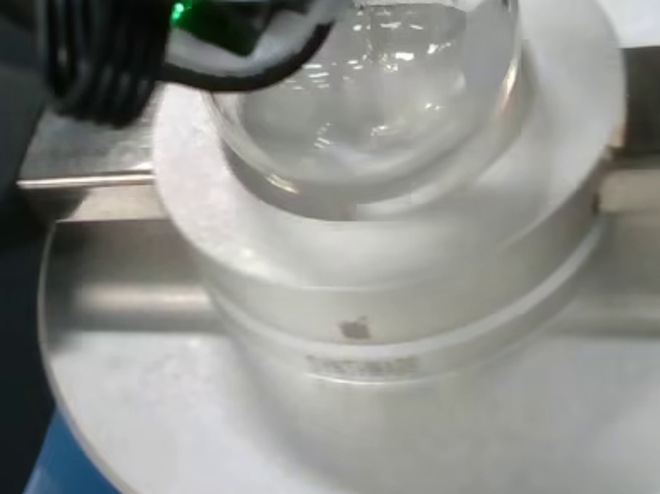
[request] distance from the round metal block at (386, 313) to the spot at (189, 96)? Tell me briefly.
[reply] ~5.5 cm
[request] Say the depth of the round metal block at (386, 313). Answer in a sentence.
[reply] I'd say 16.1 cm.
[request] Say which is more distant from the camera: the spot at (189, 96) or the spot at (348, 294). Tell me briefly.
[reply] The spot at (189, 96).
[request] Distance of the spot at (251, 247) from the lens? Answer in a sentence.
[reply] The spot at (251, 247) sits about 16.3 cm away.
